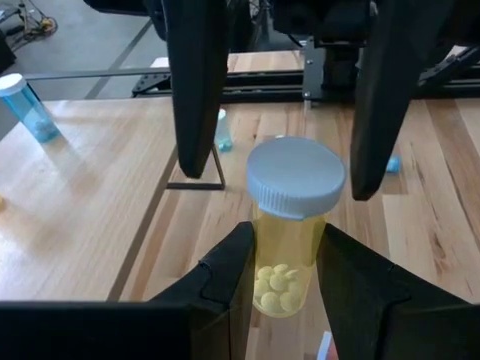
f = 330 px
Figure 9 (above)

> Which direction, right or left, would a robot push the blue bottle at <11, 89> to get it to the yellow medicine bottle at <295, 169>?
right
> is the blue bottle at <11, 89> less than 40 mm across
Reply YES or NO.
YES
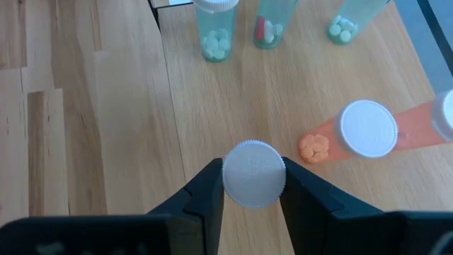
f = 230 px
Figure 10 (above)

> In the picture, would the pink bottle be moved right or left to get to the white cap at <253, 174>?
left
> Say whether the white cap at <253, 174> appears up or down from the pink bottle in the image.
down
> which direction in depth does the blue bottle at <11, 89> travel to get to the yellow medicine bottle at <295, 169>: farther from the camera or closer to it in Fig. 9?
closer
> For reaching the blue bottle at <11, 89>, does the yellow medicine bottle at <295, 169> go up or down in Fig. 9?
up
